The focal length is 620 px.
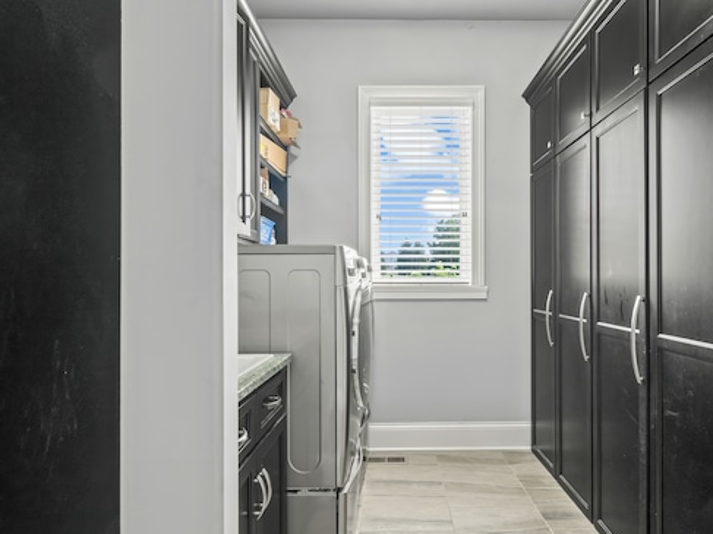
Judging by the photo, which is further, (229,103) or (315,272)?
(315,272)

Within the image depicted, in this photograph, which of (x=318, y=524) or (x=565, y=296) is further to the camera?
(x=565, y=296)

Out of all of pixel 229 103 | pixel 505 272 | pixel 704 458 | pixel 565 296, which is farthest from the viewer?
pixel 505 272

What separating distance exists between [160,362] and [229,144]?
0.32 m

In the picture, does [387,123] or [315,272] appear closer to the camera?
[315,272]

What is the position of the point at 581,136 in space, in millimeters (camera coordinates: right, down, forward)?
(1053, -608, 2831)

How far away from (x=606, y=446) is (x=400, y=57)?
2825 mm

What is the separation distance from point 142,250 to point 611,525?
7.57 feet

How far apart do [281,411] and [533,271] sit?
88.3 inches

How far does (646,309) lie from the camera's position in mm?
2041

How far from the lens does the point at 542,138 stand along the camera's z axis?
3.65 m

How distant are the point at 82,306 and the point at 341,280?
1.64 m

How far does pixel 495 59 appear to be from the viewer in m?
4.12

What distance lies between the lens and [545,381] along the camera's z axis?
11.8ft

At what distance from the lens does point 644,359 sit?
6.68 feet

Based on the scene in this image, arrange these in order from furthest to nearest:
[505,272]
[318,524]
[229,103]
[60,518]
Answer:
[505,272], [318,524], [229,103], [60,518]

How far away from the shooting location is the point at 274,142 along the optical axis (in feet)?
12.4

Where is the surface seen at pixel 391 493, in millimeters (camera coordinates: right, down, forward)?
(188, 1203, 3256)

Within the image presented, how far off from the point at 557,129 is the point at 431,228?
3.81ft

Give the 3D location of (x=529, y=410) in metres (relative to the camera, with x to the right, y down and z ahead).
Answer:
(1.16, 0.97, 4.08)

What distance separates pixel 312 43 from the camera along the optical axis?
4.18 meters

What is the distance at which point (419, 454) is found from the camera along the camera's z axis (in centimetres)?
400

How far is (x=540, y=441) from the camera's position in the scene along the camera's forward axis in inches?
146
